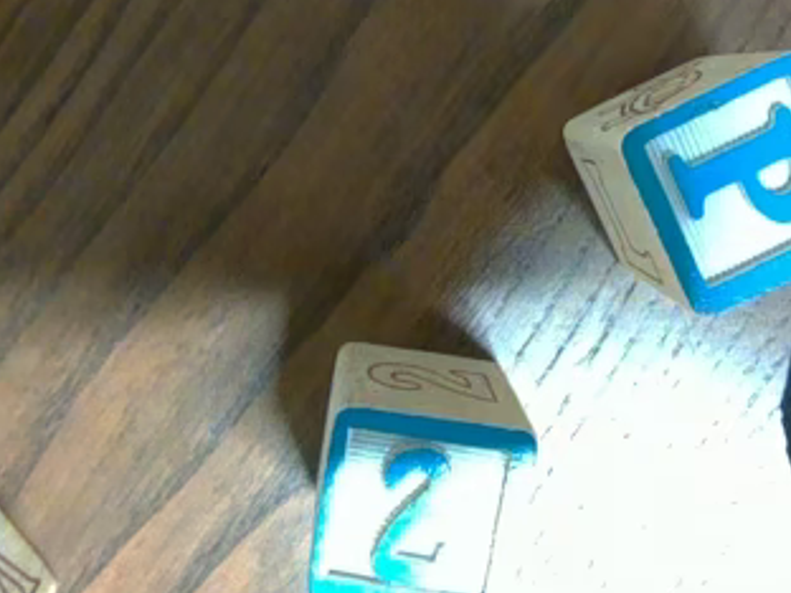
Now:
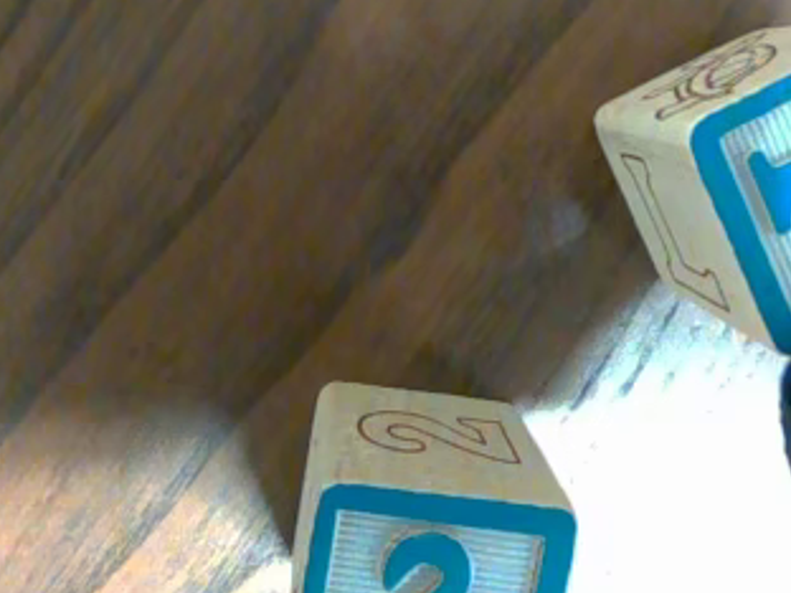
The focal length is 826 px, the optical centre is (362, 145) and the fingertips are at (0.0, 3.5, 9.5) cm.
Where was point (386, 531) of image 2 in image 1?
[387, 447]
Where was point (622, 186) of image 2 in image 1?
[585, 183]
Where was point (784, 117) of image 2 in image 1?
[697, 128]
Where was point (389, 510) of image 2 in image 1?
[389, 429]
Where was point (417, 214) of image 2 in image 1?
[418, 204]
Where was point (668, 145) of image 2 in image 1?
[608, 151]
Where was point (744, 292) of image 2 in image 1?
[668, 267]
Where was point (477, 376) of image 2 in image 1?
[470, 336]
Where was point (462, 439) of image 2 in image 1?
[452, 384]
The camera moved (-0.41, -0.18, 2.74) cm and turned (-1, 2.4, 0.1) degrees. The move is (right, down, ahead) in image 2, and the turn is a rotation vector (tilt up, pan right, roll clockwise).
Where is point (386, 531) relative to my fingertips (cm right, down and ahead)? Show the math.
Match in image 1: (387, 447)
Lens distortion: small
With the camera's turn undone = (387, 447) rotated by (1, -2.4, -0.1) degrees = (353, 431)
Shift in y = 431 - 531 = -100 px
Pixels from centre = 431 - 145 = 286 px
Depth = (focal length * move down - pixels from centre * move ahead) / shift = (826 * (-0.18) - 286 * 2.74) / (-100) = (-148.68 - 783.64) / (-100) = -932.32 / (-100) = 9.3 cm
Right of the camera = (x - centre x) * depth / focal length = (386 - 362) * 9.3 / 826 = 0.3 cm
Down from the camera = (y - centre y) * depth / focal length = (531 - 145) * 9.3 / 826 = 4.3 cm
From the fingertips = (right, down, depth) - fingertips = (0.3, 4.3, 9.3) - (0.0, 3.5, 9.5) = (0.3, 0.8, -0.2) cm
Between the fingers? yes
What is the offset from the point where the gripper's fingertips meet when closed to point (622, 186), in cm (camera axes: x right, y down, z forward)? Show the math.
Match in image 1: (585, 183)
Lens distortion: small
With the camera's turn undone = (585, 183) rotated by (1, -2.4, -0.1) degrees = (548, 168)
Shift in x = 548 - 622 = -74 px
Pixels from centre = 548 - 362 = 186 px
Depth = (focal length * move right - pixels from centre * move ahead) / shift = (826 * (-0.41) - 186 * 2.74) / (-74) = (-338.66 - 509.64) / (-74) = -848.3 / (-74) = 11.5 cm
Right of the camera = (x - centre x) * depth / focal length = (622 - 362) * 11.5 / 826 = 3.6 cm
Down from the camera = (y - centre y) * depth / focal length = (186 - 145) * 11.5 / 826 = 0.6 cm
From the fingertips = (right, down, depth) - fingertips = (3.6, 0.6, 11.5) - (0.0, 3.5, 9.5) = (3.6, -2.9, 2.0) cm
Between the fingers? no
